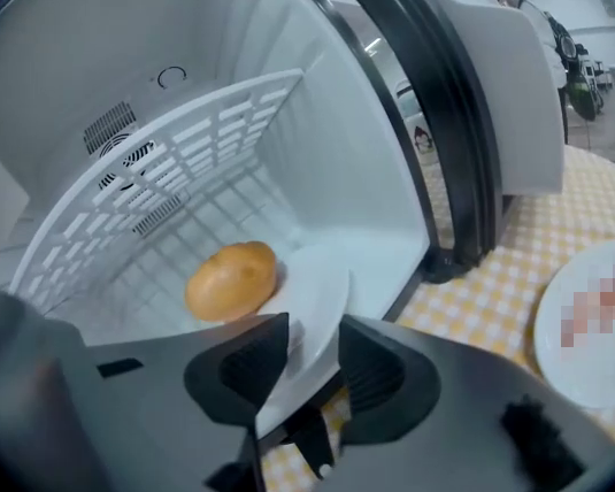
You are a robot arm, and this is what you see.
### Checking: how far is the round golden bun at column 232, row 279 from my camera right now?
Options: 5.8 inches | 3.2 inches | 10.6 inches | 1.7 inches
5.8 inches

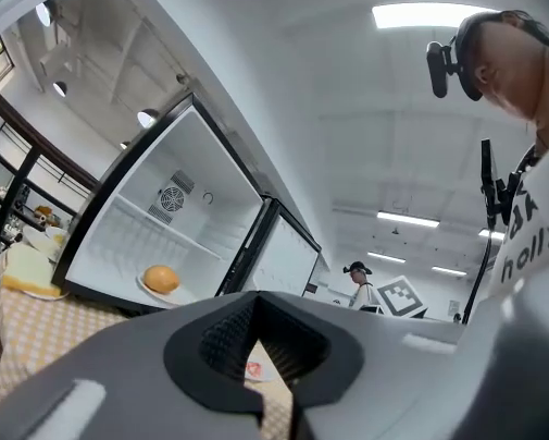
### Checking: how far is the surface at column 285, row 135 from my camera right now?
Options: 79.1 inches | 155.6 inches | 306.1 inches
79.1 inches

